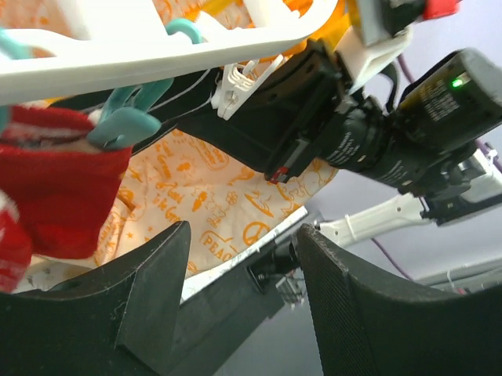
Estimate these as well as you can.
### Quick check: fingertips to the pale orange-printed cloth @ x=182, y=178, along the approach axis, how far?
186 millimeters

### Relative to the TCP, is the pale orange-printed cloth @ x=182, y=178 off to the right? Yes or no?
no

